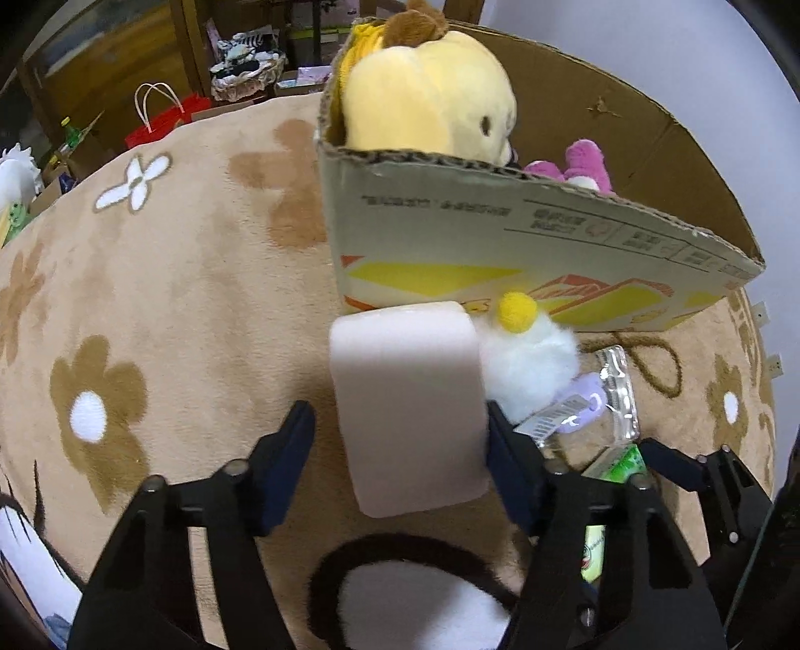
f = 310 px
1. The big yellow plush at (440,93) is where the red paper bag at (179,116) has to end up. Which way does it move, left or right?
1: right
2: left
1
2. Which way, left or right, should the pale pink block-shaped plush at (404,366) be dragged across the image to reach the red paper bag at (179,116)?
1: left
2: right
1
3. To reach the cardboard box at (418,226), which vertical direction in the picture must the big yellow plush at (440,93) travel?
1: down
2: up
1
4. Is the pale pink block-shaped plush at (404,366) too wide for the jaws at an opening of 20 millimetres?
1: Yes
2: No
1
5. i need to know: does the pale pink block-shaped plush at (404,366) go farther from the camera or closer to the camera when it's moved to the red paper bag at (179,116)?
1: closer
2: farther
2
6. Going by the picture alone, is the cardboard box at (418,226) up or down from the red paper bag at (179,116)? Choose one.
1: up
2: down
2
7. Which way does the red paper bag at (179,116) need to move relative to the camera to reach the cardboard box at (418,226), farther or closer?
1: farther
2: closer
2
